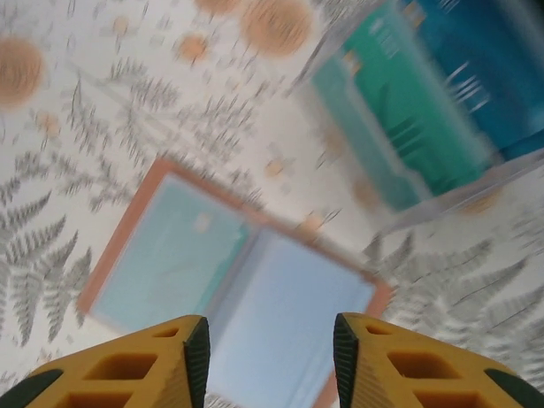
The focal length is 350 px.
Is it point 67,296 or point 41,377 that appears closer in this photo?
point 41,377

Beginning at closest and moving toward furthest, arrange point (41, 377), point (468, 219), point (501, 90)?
point (41, 377) < point (501, 90) < point (468, 219)

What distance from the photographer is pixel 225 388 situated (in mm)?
205

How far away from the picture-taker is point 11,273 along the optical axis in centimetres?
21.5

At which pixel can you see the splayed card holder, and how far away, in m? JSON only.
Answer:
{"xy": [225, 285], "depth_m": 0.206}

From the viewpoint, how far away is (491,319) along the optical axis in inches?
7.86

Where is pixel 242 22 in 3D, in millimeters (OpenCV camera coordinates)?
(-18, -112, 214)

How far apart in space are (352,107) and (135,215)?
0.14m

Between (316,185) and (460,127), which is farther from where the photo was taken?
(316,185)

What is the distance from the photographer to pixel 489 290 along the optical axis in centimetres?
20.0

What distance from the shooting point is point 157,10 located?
0.711ft

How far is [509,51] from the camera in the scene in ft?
0.47

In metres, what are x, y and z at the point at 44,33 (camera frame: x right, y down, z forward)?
(-0.145, -0.109, 0.220)

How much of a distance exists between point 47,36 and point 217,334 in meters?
0.22

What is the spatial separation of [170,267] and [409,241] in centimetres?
14.2

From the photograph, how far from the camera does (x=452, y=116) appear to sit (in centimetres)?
15.7

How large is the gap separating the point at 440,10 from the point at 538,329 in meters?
0.18

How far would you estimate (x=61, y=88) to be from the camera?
0.22 meters
